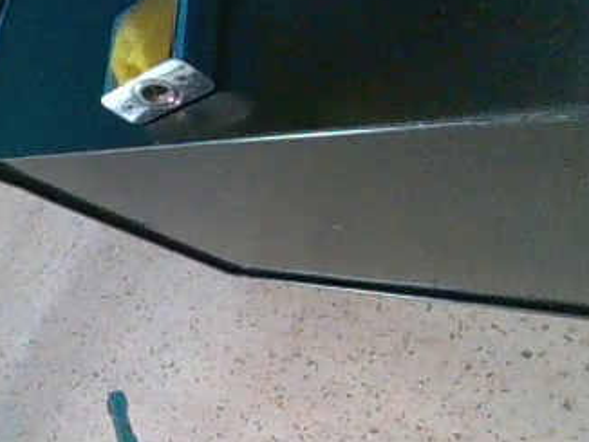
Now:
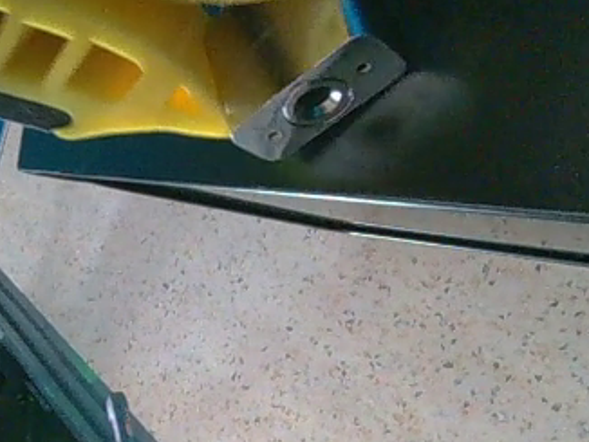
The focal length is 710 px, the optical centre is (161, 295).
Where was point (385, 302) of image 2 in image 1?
[313, 376]
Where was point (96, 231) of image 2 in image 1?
[26, 326]
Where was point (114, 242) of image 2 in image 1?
[44, 335]
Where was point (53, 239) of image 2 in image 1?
out of view
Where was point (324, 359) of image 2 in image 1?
[254, 435]
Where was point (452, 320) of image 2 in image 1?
[376, 389]
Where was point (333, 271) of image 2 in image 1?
[263, 351]
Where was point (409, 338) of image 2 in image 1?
[336, 408]
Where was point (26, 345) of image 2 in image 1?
out of view
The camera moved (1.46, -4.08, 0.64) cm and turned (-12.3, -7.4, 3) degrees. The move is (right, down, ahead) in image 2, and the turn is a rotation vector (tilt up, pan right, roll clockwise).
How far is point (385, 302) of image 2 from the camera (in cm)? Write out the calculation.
Match in image 1: (313, 376)
Lens distortion: small
Corrected for the turn = (313, 376) rotated by (12.3, 7.4, -3) degrees = (413, 212)
Disparity in y = 212 − 302 = -90 px
Pixels from centre = 212 − 295 = -83 px
Depth = (focal length × move down − pixels from centre × move ahead) ÷ disparity = (710 × (-4.08) − (-83) × 0.64) ÷ (-90) = (-2896.8 − (-53.12)) ÷ (-90) = -2843.68 ÷ (-90) = 31.6 cm
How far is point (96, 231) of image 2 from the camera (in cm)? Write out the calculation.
Match in image 1: (26, 326)
Lens distortion: small
Corrected for the turn = (26, 326) rotated by (12.3, 7.4, -3) degrees = (116, 178)
Disparity in y = 178 − 231 = -53 px
Pixels from centre = 178 − 295 = -117 px
Depth = (focal length × move down − pixels from centre × move ahead) ÷ disparity = (710 × (-4.08) − (-117) × 0.64) ÷ (-53) = (-2896.8 − (-74.88)) ÷ (-53) = -2821.92 ÷ (-53) = 53.2 cm
